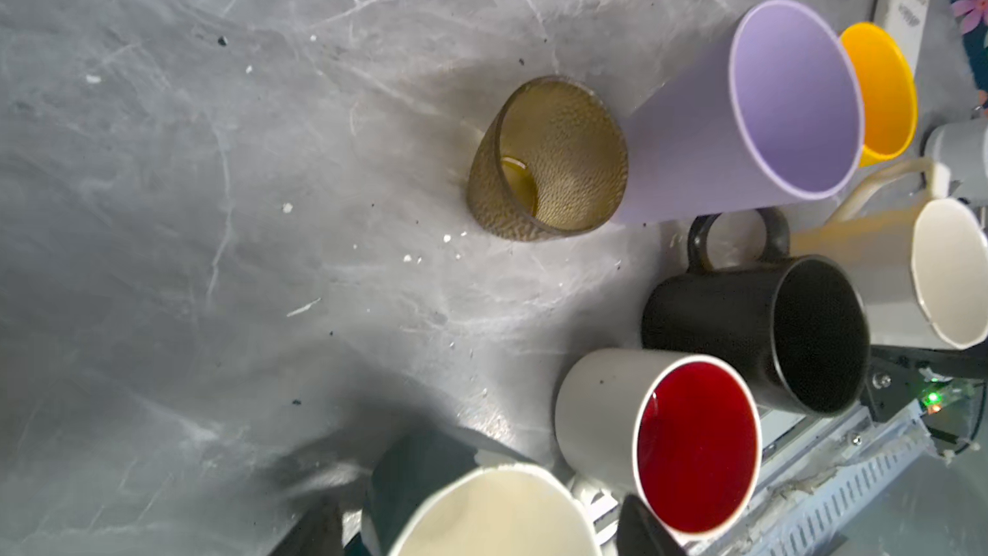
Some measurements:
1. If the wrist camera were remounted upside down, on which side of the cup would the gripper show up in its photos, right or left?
right
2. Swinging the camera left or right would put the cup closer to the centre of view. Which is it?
right
